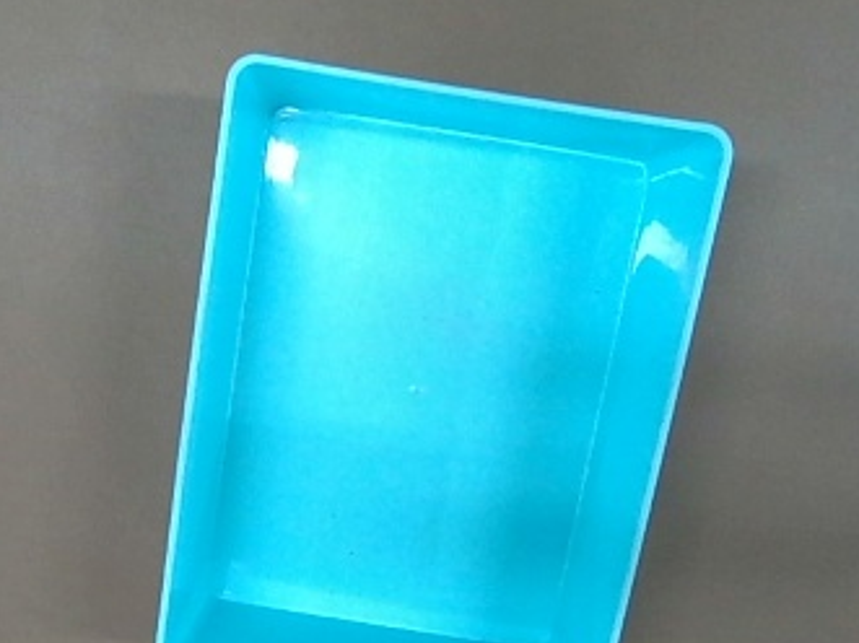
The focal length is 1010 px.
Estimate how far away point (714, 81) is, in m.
0.56
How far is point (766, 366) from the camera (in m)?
0.59
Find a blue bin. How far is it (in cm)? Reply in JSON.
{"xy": [203, 436], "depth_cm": 55.6}
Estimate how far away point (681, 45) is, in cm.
55.6
